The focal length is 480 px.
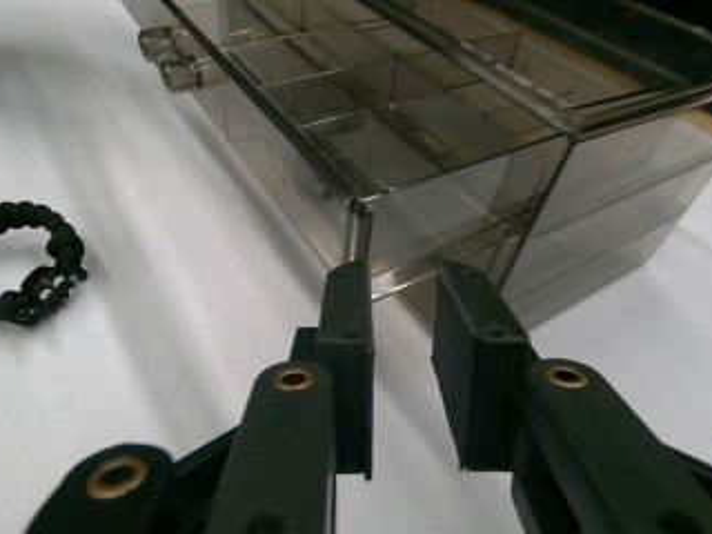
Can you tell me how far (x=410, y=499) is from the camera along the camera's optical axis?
0.15 meters

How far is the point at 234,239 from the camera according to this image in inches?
8.95

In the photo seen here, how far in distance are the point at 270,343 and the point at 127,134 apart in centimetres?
16.8

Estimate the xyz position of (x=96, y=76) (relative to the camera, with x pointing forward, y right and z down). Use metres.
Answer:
(0.317, -0.170, -0.125)

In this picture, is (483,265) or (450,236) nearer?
(450,236)

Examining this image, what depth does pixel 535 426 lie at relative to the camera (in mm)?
66

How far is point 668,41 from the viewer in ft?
0.68

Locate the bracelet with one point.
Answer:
[5,261]

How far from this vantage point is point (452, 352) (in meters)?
0.09

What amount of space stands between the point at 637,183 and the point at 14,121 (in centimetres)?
31.4

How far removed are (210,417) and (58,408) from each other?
5.0 centimetres

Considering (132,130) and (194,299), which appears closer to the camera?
(194,299)

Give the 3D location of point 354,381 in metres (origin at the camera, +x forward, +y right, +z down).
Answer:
(0.074, 0.000, 0.018)

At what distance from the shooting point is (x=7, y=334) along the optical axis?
179 millimetres

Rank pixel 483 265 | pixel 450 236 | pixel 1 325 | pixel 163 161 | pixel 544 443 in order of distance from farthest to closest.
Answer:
1. pixel 163 161
2. pixel 1 325
3. pixel 483 265
4. pixel 450 236
5. pixel 544 443

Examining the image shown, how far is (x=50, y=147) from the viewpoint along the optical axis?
25.9cm

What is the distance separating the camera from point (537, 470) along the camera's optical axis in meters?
0.07

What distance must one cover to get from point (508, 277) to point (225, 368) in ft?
0.35
